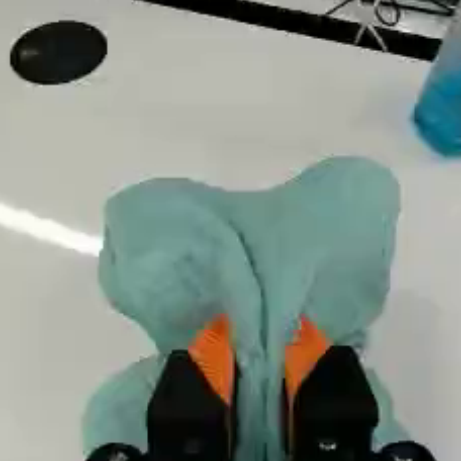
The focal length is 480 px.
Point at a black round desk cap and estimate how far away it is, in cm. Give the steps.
Pixel: (63, 51)
Edge pixels: (11, 52), (106, 52)
Size in pixels = 106 − 11 = 95 px
Actual size ≈ 9.1 cm
Depth = focal length × actual size ÷ size in pixels = 480 × 9.1 ÷ 95 = 46.0 cm
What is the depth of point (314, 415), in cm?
12.7
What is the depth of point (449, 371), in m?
0.307
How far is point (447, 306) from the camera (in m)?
0.329
